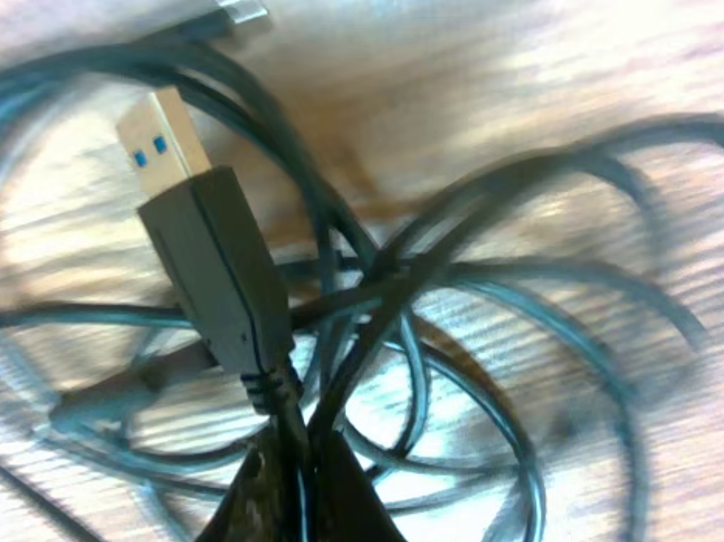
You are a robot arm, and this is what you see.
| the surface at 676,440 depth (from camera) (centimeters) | 16 |
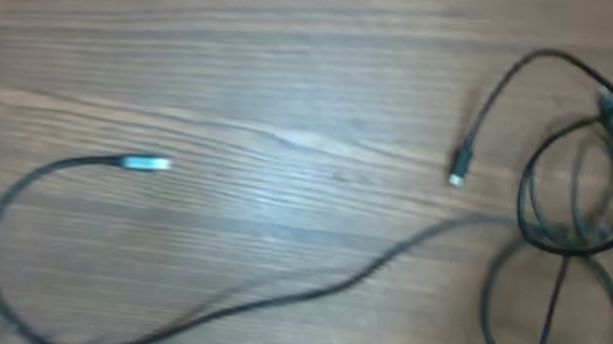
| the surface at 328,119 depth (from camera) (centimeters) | 45 |
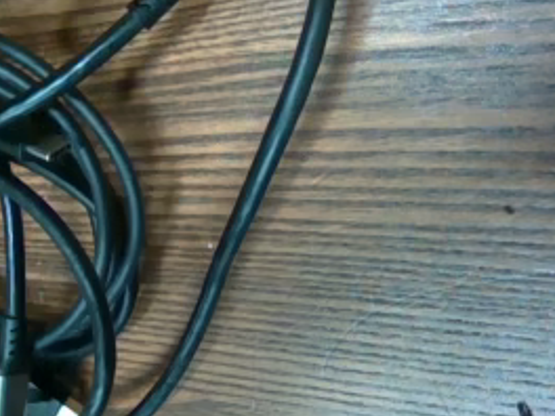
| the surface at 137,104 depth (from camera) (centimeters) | 17 |
